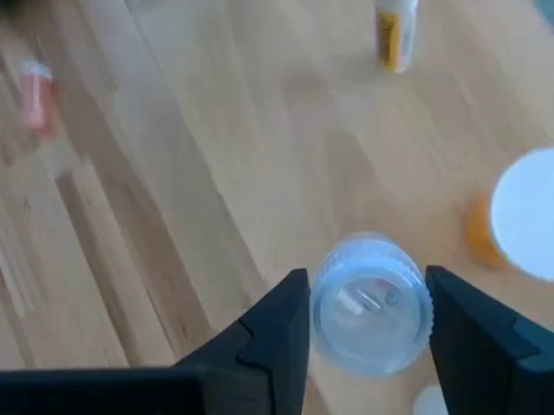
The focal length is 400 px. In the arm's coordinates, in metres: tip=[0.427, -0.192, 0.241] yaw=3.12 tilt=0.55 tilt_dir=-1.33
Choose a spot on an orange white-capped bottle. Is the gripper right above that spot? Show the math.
Orange white-capped bottle: pixel (550, 222)
Going straight down, the gripper lands at: (368, 284)
Offset right in the image ~ 0.060 m
Offset up in the image ~ 0.020 m
Image right, in the arm's axes = (cos(yaw), sin(yaw)) = (cos(3.12), sin(3.12)) = (-1.000, 0.022)
Image up, in the arm's axes = (-sin(yaw), cos(yaw)) = (-0.022, -1.000)
Move = offset right * image right + offset up * image up = 0.060 * (-1.000, 0.022) + 0.020 * (-0.022, -1.000) = (-0.060, -0.019) m
New position = tip + move = (0.427, -0.192) + (-0.060, -0.019) = (0.367, -0.211) m
Distance to move = sqrt((-0.060)**2 + (-0.019)**2) = 0.063 m
Lined up (within 0.02 m)? 0.063 >= 0.02, so no
